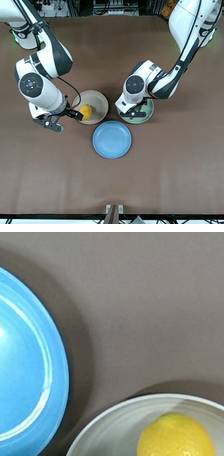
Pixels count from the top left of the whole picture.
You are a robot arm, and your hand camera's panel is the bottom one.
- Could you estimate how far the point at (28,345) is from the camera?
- 35.6 cm
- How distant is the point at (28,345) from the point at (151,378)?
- 10.9 cm
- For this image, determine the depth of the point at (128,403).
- 32.7 cm
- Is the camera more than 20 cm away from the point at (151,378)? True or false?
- True
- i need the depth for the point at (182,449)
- 30.1 cm
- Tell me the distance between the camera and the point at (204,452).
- 30.4 cm
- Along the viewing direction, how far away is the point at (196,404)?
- 32.8 cm
